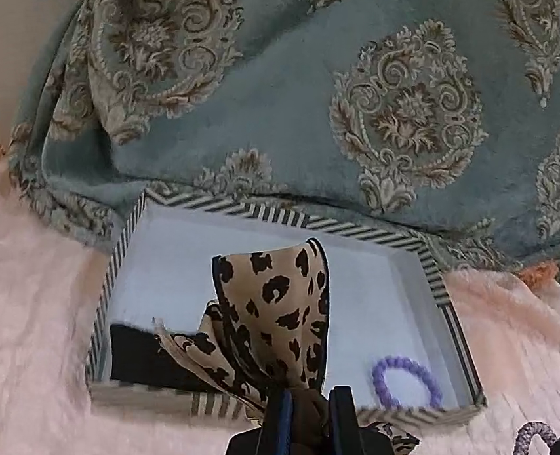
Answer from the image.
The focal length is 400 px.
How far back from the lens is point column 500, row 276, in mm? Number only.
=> 482
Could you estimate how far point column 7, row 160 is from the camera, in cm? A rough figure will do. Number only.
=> 39
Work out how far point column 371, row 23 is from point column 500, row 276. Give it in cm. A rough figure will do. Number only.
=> 37
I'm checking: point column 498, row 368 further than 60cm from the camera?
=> no
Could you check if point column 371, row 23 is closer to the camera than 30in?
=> yes
